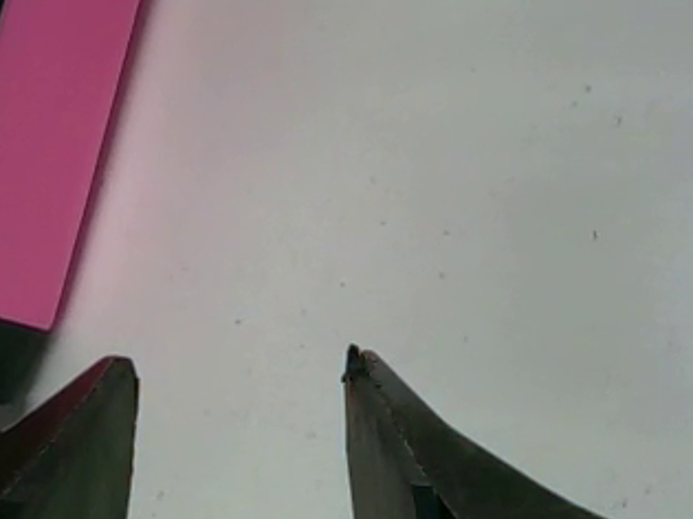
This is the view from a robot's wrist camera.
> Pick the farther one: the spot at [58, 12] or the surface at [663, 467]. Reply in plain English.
The farther one is the spot at [58, 12].
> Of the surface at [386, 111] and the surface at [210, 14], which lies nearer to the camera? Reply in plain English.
The surface at [386, 111].
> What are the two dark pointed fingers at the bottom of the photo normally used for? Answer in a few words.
Gripping and picking up objects
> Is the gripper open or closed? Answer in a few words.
It is open
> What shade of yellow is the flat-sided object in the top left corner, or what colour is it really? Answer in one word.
Pink
